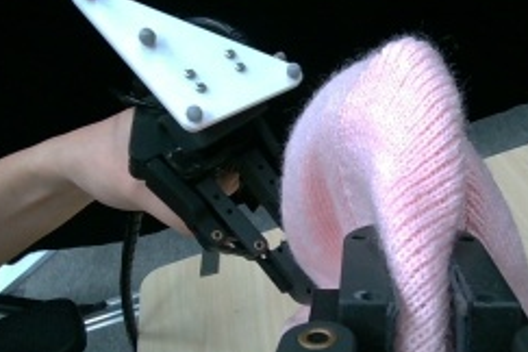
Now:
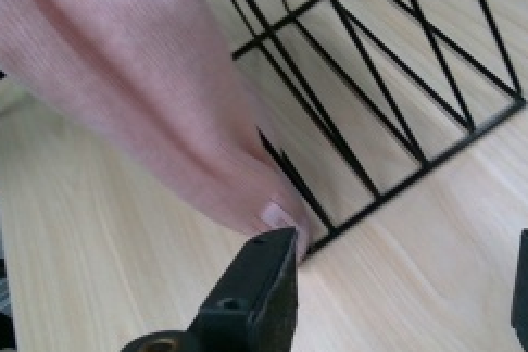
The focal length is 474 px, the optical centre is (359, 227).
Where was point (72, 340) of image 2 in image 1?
out of view
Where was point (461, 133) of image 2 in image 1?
out of view
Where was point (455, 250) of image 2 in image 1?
out of view
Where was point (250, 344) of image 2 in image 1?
on the gripper
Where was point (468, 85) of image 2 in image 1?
out of view
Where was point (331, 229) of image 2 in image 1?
out of view
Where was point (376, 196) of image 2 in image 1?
out of view
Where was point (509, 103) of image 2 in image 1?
out of view
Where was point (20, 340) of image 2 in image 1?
out of view
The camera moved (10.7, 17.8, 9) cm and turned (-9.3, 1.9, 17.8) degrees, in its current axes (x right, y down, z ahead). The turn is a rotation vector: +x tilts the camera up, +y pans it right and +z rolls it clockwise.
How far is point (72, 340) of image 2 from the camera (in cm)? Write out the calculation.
Match in image 1: out of view, so can't triangulate
Estimated depth ≈ 28.7 cm
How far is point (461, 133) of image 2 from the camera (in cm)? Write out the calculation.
Match in image 1: out of view, so can't triangulate
Estimated depth ≈ 26.3 cm
